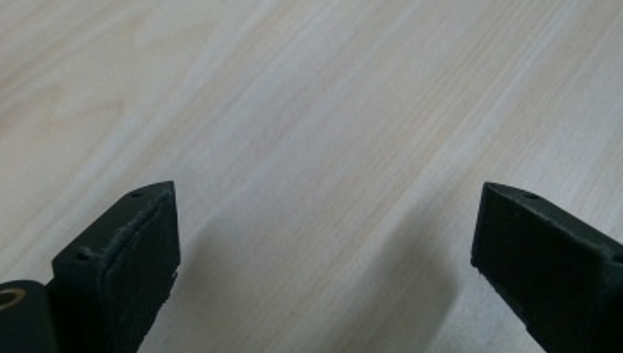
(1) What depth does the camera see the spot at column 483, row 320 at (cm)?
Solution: 10.8 cm
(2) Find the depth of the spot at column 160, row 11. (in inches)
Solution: 5.3 in
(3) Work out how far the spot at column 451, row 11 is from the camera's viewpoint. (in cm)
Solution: 14.4 cm
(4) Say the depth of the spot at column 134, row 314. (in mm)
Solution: 68 mm
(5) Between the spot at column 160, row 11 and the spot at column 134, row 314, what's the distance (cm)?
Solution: 11.1 cm
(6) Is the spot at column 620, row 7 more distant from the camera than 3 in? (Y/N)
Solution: Y
